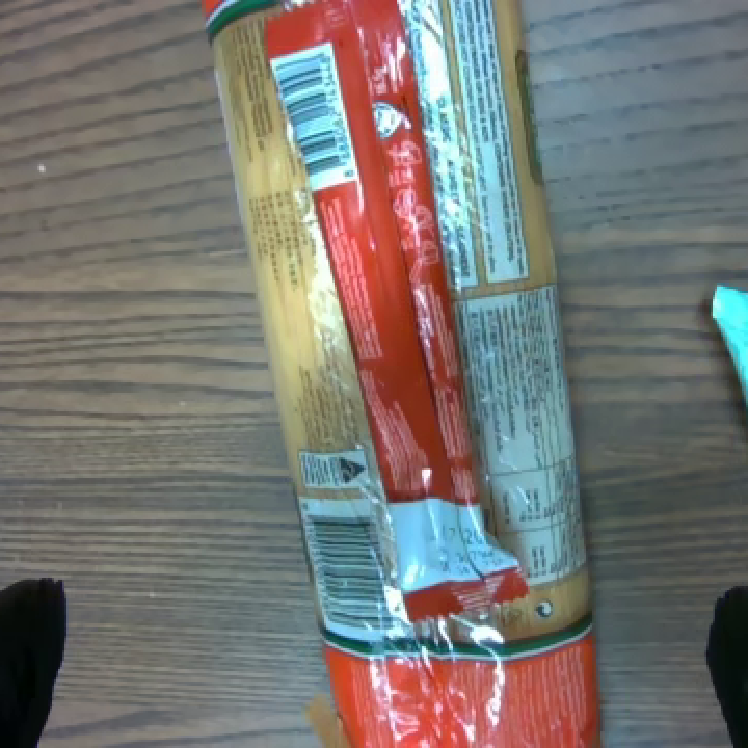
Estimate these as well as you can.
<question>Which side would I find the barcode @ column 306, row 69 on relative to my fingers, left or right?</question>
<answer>Left.</answer>
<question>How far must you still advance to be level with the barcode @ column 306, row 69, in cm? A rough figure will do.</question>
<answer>10 centimeters.</answer>
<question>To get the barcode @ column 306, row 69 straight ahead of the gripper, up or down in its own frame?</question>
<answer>Up.</answer>
